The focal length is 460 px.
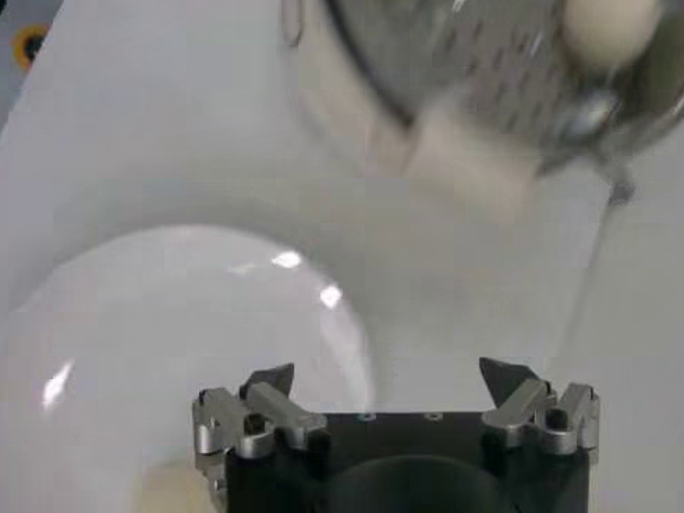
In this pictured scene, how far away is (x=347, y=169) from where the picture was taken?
444 millimetres

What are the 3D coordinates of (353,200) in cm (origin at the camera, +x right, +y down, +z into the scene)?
(1.1, -5.4, 44.6)

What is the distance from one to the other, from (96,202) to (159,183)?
5.0cm

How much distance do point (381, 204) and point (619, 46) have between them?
0.770 feet

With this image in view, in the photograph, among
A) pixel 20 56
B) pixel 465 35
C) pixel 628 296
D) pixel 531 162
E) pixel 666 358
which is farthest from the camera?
pixel 20 56

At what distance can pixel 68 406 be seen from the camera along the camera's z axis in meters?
0.37

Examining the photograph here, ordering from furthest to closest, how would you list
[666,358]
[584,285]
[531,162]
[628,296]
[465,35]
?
1. [584,285]
2. [628,296]
3. [666,358]
4. [465,35]
5. [531,162]

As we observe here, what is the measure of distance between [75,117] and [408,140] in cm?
26.8

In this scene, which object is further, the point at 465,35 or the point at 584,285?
the point at 584,285

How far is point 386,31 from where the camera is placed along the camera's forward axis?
294mm

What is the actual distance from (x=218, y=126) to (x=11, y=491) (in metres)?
0.33

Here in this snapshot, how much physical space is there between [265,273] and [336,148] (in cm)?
13.8

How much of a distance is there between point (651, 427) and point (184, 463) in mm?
424

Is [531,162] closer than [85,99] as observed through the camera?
Yes

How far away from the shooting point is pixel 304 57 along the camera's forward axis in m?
0.36

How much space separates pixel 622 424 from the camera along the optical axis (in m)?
0.43

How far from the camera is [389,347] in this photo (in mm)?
459

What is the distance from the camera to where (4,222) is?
36.1 centimetres

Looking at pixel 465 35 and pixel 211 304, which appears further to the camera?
pixel 211 304

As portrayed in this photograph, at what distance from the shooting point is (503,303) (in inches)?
19.70

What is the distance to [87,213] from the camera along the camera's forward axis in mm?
378

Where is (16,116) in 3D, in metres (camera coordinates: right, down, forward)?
(-0.248, -0.106, 0.363)

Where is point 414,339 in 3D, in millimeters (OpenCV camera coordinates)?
(75, 85, 468)
